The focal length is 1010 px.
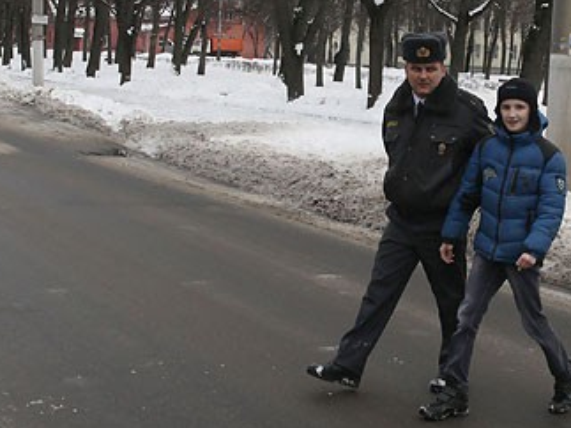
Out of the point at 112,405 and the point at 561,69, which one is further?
the point at 561,69

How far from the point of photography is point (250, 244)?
927 centimetres

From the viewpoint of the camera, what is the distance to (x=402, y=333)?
21.2 feet

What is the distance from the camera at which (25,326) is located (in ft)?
20.4

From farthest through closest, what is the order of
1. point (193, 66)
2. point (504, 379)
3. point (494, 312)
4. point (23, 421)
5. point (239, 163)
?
point (193, 66) > point (239, 163) > point (494, 312) > point (504, 379) > point (23, 421)

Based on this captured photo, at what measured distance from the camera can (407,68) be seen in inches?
200

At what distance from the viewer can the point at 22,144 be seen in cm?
1715

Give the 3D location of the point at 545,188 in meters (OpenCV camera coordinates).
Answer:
(1.21, -0.12, 4.81)

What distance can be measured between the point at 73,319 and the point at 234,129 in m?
12.2

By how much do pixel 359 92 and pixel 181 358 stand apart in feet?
93.8

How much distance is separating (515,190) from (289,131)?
1295cm

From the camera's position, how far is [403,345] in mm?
6200

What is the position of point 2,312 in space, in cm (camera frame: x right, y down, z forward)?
(-185, 64, 652)

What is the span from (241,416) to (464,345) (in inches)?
45.2

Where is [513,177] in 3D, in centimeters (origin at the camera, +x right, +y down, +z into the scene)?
(107, -17, 484)

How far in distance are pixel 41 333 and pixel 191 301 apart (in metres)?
1.27

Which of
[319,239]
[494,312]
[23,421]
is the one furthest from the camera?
[319,239]

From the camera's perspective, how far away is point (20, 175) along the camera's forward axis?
13.1 meters

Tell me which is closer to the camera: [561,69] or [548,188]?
[548,188]

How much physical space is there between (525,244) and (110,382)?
2207 mm

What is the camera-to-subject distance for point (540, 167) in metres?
4.82

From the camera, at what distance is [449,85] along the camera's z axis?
5.03 meters

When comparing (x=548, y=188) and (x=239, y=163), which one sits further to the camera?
(x=239, y=163)
